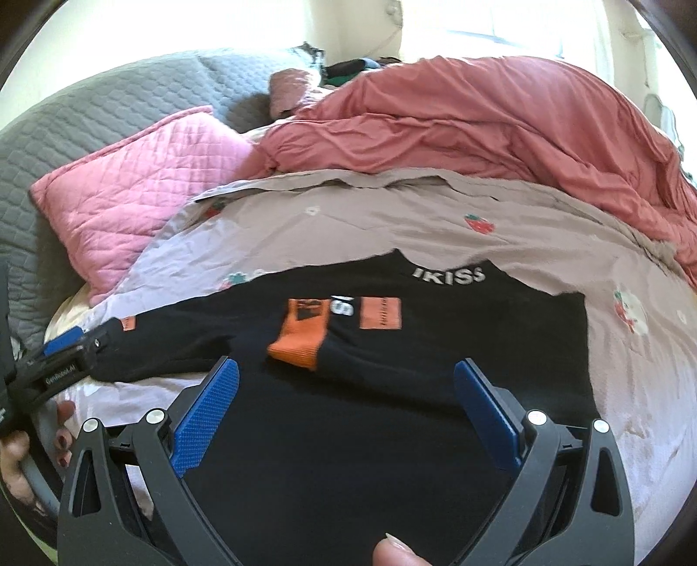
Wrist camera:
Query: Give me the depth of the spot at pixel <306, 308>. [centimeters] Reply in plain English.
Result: Looks like 29.7 cm.
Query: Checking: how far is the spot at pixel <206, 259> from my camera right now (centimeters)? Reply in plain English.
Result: Close to 43.7 cm.
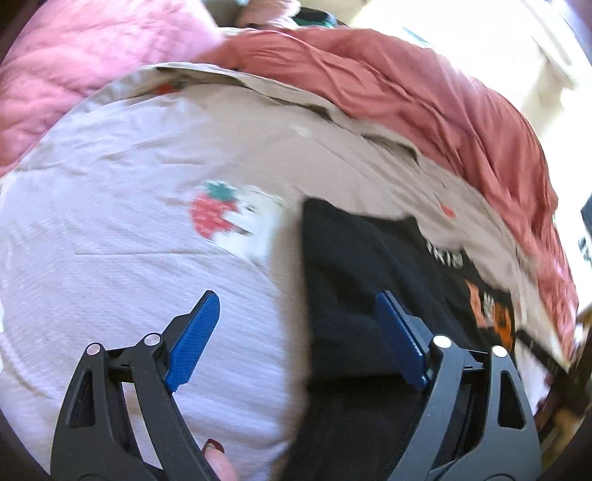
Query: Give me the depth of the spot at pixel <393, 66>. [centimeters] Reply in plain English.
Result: Looks like 42.2 cm.
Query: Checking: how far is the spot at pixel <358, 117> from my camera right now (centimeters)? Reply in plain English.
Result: Close to 44.6 cm.
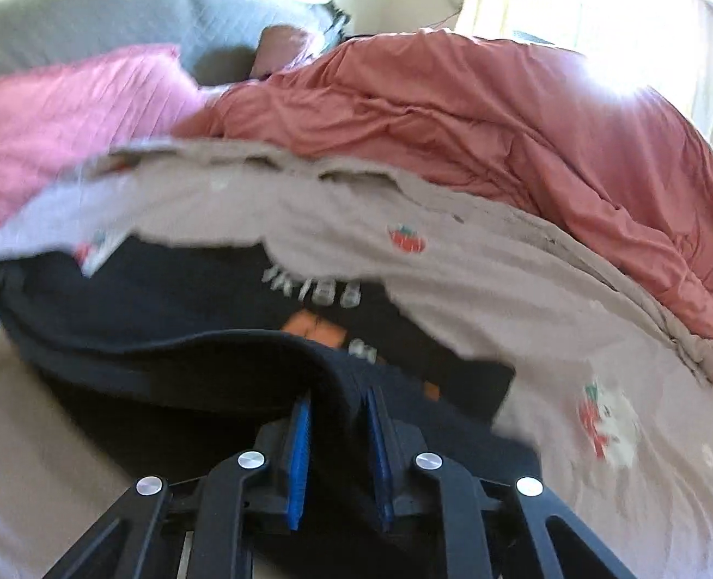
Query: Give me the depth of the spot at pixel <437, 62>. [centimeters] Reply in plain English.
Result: Looks like 47.6 cm.
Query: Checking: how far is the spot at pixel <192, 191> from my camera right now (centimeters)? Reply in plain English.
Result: Close to 46.1 cm.
